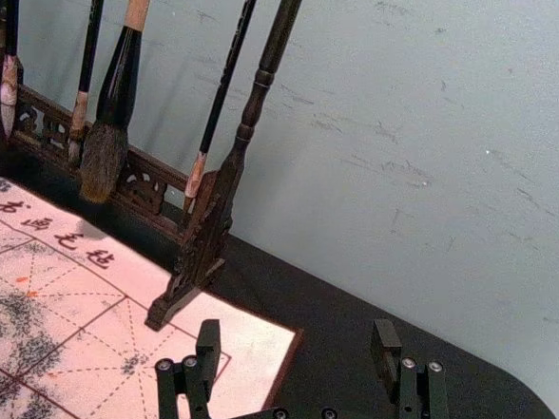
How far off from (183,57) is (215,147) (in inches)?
4.07

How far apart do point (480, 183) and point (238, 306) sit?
0.863 feet

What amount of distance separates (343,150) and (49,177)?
32.9 centimetres

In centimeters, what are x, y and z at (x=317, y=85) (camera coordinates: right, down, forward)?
(3.8, -12.5, 38.0)

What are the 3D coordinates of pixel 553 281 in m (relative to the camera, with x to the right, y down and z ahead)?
(0.277, 0.073, 0.374)

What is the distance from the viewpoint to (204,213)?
28.9 cm

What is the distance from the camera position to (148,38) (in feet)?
1.364

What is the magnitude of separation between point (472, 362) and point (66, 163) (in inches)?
17.87

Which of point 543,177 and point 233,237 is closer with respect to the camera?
point 543,177

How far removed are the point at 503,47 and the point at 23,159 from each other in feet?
1.598

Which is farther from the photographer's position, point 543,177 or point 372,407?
point 543,177

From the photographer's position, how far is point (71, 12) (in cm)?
43.4

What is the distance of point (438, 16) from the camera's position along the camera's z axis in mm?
335

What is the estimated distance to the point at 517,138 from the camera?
1.132 ft

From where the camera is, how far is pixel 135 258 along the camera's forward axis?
35.4 cm

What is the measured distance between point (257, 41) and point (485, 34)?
8.40 inches

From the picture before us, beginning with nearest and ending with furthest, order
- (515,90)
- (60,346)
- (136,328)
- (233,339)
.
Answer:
(60,346), (136,328), (233,339), (515,90)

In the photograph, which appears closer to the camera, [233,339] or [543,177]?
[233,339]

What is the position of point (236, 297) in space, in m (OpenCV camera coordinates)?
(-0.041, 0.085, 0.358)

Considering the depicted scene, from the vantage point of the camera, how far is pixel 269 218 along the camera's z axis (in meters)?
0.436

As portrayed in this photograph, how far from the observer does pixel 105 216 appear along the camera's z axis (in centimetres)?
39.2

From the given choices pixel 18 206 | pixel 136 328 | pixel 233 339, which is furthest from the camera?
pixel 18 206

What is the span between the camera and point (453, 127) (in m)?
0.357
